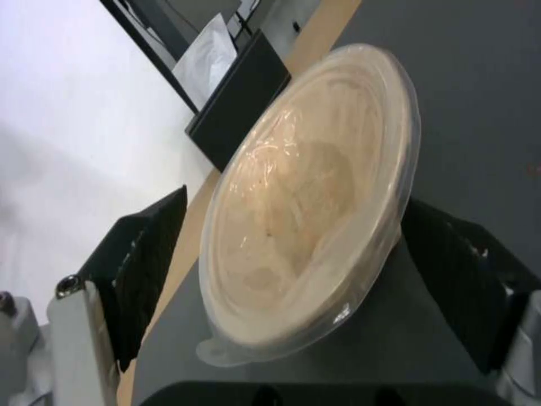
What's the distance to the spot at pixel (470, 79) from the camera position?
19 cm

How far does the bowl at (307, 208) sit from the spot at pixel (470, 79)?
13 cm

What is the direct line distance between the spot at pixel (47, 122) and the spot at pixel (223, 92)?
35 cm

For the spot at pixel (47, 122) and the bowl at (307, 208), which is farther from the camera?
the spot at pixel (47, 122)

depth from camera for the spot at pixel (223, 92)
48 cm

